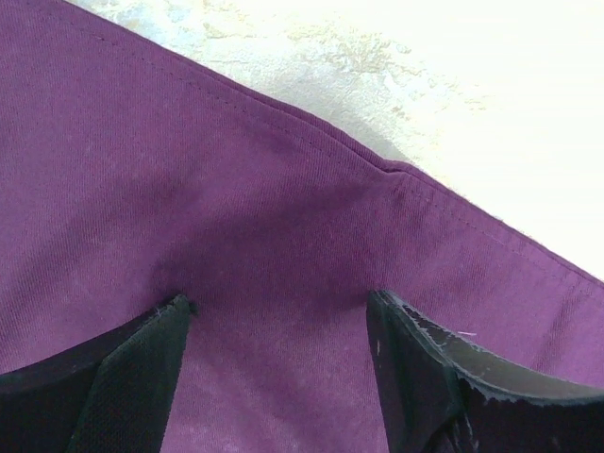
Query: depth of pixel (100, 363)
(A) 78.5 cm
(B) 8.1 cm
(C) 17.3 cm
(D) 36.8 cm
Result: B
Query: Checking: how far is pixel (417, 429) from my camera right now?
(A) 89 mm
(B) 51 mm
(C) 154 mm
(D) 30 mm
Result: A
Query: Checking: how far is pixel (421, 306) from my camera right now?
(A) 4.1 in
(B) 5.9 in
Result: B
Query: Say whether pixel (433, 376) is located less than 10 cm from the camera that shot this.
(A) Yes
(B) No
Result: A
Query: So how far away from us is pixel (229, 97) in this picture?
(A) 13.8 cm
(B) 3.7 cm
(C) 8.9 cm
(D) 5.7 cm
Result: A
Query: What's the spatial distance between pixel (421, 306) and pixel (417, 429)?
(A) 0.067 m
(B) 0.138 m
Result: A
